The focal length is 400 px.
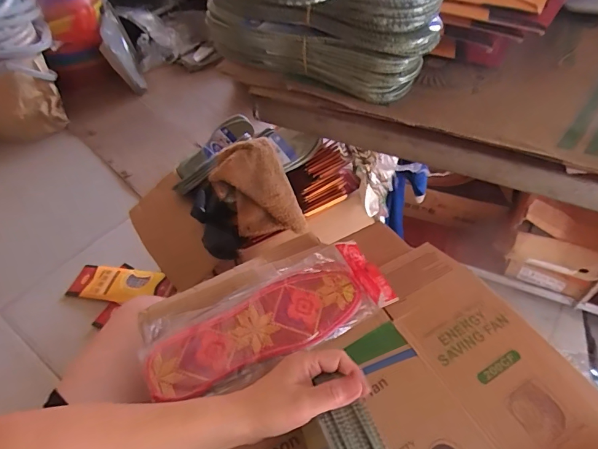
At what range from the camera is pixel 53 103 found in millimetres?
1447

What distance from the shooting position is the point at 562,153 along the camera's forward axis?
0.291 m

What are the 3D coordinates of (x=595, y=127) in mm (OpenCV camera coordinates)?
(220, -72, 295)

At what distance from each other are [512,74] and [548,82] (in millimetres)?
29

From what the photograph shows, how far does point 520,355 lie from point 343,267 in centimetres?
23.0

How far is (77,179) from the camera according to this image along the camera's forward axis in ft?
4.565

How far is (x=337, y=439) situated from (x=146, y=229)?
28.49 inches

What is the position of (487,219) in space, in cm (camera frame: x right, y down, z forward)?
(48.8, -1.2, 102.9)

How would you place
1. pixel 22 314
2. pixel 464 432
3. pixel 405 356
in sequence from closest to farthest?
pixel 464 432 < pixel 405 356 < pixel 22 314

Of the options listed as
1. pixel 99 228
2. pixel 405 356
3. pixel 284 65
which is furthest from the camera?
pixel 99 228

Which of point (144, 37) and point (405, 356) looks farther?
point (144, 37)

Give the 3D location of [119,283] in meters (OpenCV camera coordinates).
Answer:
(-0.484, 0.158, 1.073)

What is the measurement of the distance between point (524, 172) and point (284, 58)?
0.230 metres

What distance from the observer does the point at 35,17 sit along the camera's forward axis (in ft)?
3.980

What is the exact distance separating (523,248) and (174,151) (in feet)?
4.175

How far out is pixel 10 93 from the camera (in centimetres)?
132.4

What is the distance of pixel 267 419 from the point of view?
1.123 feet

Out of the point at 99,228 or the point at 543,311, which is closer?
the point at 543,311

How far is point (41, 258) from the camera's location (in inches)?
47.35

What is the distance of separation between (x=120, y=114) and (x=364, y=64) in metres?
1.570

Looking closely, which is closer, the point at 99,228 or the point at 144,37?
the point at 99,228

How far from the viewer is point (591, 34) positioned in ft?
1.268

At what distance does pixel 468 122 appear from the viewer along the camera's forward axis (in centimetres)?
31.3
